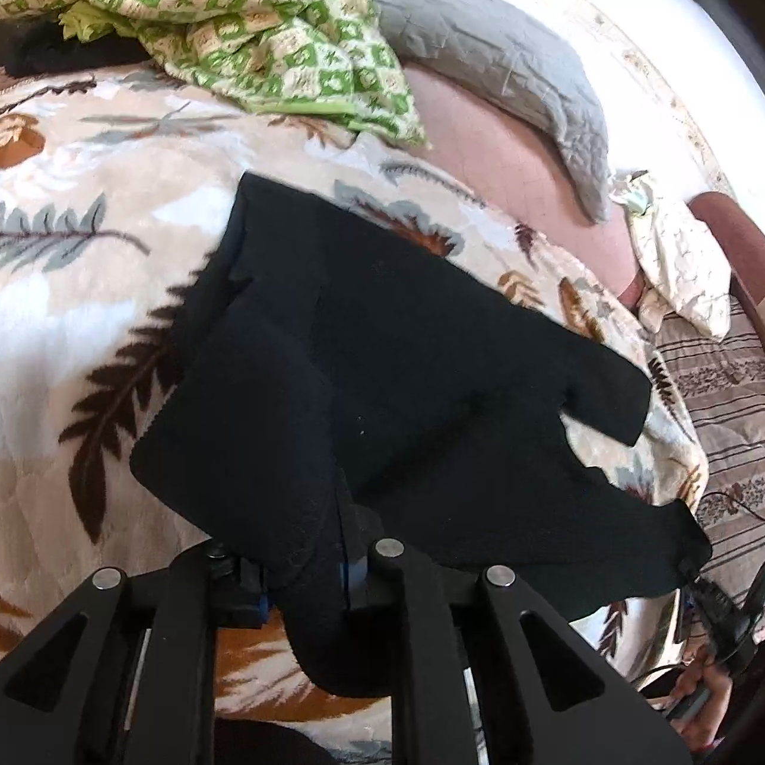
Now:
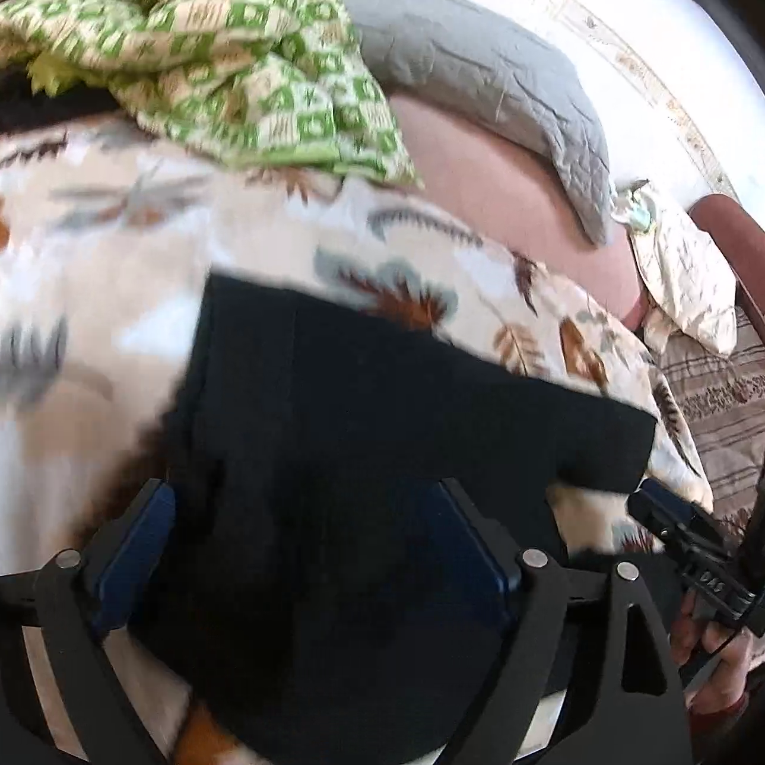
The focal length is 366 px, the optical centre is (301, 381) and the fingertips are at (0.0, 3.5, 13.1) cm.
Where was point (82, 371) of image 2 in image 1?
[117, 237]
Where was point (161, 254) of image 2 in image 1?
[198, 156]
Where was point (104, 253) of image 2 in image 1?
[141, 153]
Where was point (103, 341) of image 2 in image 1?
[142, 214]
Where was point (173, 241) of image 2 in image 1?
[209, 149]
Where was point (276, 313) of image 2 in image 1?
[306, 208]
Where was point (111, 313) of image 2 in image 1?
[151, 194]
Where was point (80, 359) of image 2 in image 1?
[116, 228]
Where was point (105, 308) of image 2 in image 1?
[145, 190]
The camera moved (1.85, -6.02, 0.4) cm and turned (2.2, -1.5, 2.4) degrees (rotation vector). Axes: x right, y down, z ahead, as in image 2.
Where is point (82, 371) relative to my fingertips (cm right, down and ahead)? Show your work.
Same point in image 1: (117, 237)
Lens distortion: too large to triangulate
Estimated depth ~ 16.1 cm
Right of the camera ~ -11.0 cm
Down from the camera ~ -0.5 cm
From the fingertips = (right, down, depth) - fingertips = (-11.0, -0.5, 16.1) - (0.0, 3.5, 13.1) = (-11.0, -4.0, 3.0) cm
Is that point where the fingertips would close? no
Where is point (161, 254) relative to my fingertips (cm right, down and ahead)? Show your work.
Same point in image 1: (198, 156)
Lens distortion: too large to triangulate
Estimated depth ~ 20.7 cm
Right of the camera ~ -8.7 cm
Down from the camera ~ -8.0 cm
From the fingertips = (right, down, depth) - fingertips = (-8.7, -8.0, 20.7) - (0.0, 3.5, 13.1) = (-8.7, -11.5, 7.6) cm
Is that point where the fingertips would close? no
